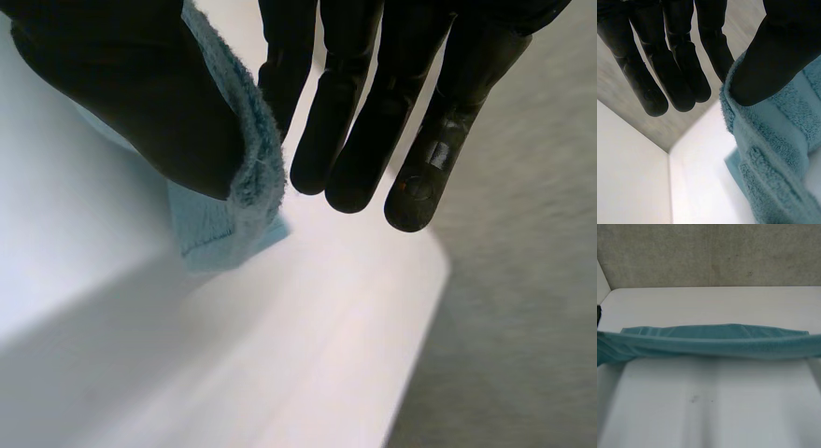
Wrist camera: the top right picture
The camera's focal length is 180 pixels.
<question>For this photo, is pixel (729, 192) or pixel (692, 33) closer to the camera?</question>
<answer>pixel (729, 192)</answer>
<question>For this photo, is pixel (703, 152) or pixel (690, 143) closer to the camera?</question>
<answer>pixel (703, 152)</answer>
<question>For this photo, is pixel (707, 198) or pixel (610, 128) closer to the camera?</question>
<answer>pixel (707, 198)</answer>
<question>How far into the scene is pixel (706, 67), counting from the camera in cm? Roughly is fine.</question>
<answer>73</answer>
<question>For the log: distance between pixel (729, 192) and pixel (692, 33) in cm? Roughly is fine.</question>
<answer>56</answer>
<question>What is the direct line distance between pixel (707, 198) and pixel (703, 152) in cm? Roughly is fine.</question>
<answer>17</answer>
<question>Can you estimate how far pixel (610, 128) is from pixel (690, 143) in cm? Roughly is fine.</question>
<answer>27</answer>
